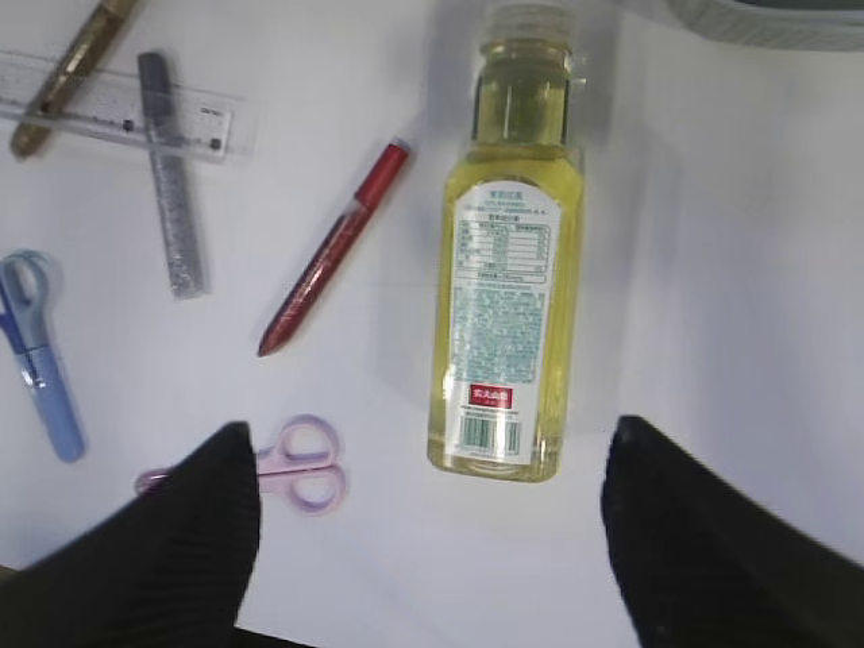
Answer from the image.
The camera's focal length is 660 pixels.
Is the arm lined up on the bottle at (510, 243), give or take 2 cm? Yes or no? No
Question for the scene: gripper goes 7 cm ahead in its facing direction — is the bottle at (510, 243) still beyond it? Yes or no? Yes
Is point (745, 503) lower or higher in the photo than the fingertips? Point (745, 503) is lower in the photo.
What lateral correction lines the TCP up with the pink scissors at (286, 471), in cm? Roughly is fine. Close to 7 cm to the left.
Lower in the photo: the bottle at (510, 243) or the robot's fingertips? In the photo, the robot's fingertips appear lower than the bottle at (510, 243).
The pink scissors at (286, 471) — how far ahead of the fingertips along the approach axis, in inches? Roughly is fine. Roughly 8 in ahead of the tips.
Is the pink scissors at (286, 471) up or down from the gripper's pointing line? It's down.
